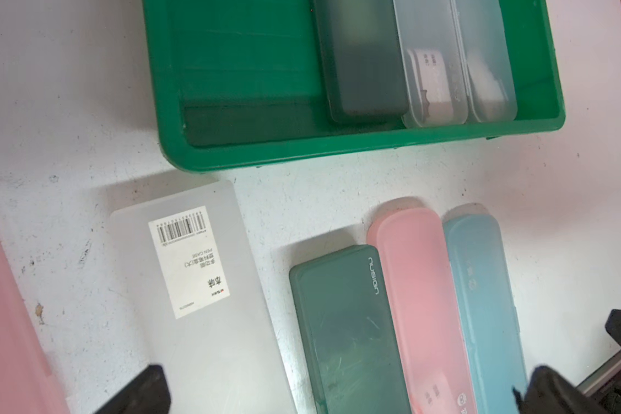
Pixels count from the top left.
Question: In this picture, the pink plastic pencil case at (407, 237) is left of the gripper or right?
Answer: Right.

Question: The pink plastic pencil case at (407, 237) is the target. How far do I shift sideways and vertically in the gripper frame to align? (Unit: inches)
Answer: Right by 2 in, down by 4 in.

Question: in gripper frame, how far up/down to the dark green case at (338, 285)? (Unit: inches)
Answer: Down by 4 in.

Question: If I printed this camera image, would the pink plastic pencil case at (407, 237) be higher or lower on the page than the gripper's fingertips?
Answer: Higher.

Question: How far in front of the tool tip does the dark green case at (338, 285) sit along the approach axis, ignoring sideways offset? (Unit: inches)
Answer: 6 in.

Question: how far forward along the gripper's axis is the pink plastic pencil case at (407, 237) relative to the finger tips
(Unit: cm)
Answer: 20 cm.

